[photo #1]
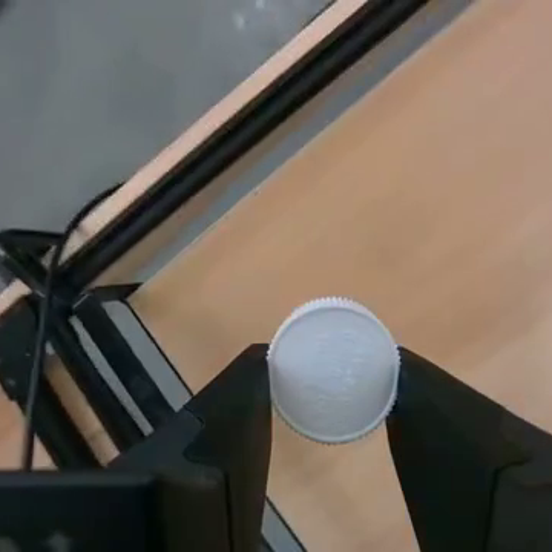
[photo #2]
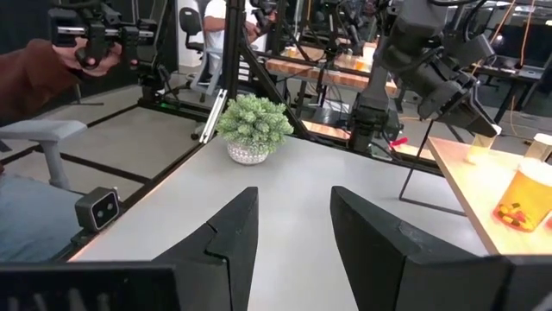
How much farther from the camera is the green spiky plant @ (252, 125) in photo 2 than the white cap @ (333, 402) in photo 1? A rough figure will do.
469 millimeters
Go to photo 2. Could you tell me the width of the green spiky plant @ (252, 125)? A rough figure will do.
147 millimeters
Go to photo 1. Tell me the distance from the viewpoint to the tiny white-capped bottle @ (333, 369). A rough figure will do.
91 millimeters
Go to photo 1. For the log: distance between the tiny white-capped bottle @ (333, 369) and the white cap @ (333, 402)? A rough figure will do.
6 millimeters
